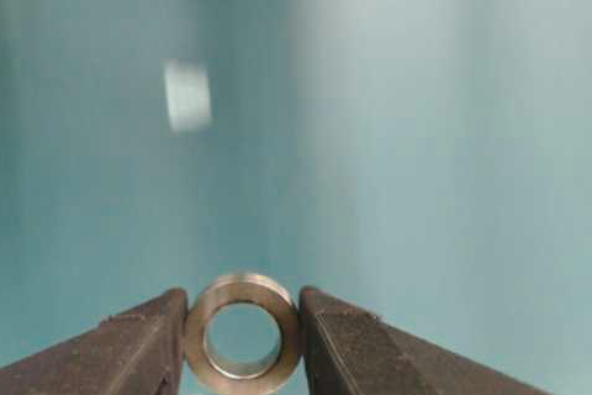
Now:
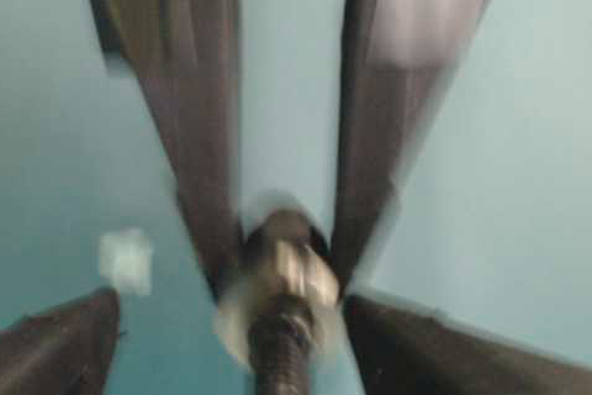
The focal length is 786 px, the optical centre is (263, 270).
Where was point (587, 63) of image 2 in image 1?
out of view
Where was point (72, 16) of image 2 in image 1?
out of view
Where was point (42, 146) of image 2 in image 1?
out of view
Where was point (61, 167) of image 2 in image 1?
out of view
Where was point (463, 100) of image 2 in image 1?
out of view
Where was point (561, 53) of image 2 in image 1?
out of view
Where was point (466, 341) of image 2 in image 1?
on the gripper
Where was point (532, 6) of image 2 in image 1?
out of view
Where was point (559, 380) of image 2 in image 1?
on the gripper
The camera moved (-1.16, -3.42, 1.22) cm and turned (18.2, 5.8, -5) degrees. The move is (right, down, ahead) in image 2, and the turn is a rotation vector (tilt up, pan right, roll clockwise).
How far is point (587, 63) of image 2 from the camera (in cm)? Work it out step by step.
In image 1: out of view, so can't triangulate
Estimated depth ≈ 28.8 cm
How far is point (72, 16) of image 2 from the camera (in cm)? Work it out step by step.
In image 1: out of view, so can't triangulate
Estimated depth ≈ 26.4 cm
